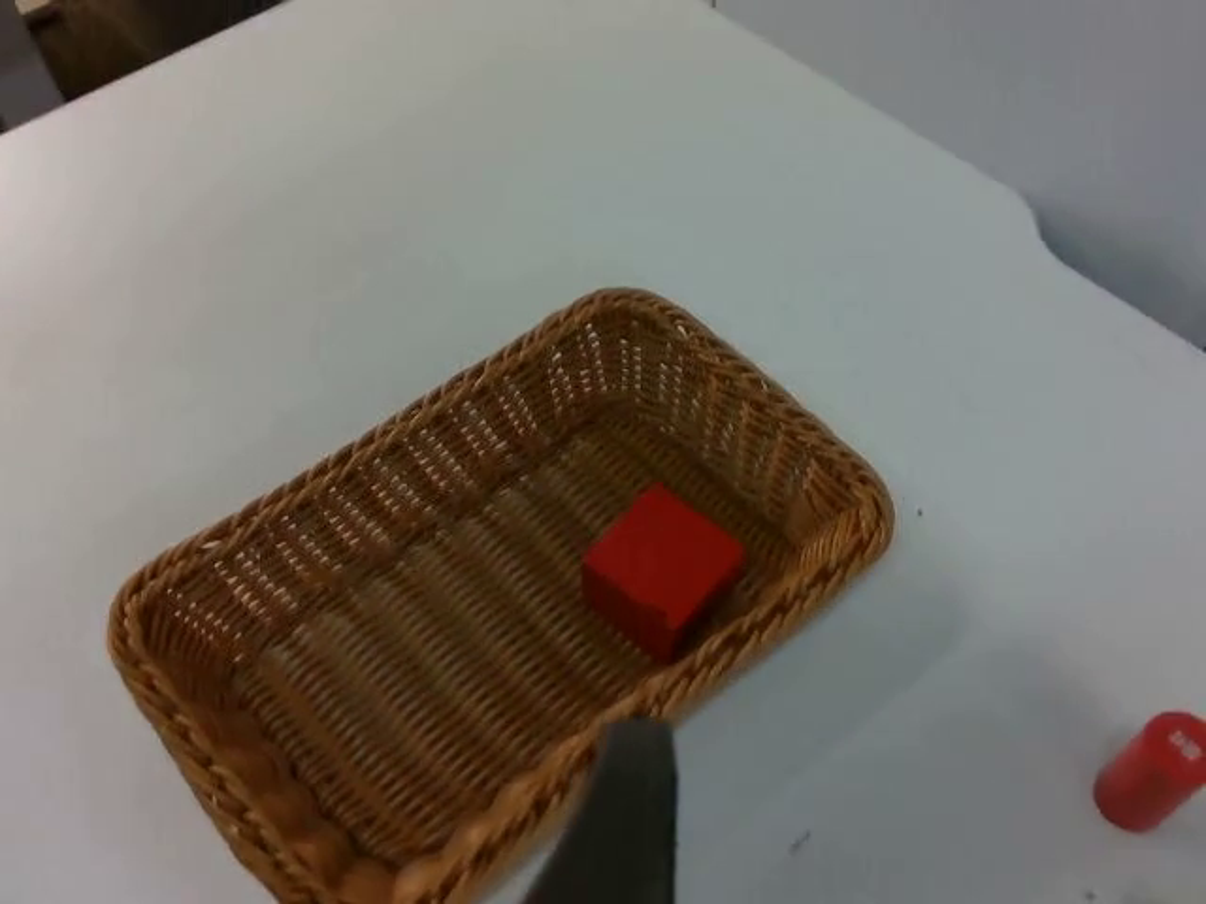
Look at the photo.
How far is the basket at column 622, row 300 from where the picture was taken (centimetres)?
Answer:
55.9
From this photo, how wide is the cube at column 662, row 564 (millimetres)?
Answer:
54
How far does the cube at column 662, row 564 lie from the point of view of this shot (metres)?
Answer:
0.474
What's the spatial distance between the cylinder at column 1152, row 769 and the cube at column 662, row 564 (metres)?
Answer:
0.199
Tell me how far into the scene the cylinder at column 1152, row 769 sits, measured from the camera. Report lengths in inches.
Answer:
17.0
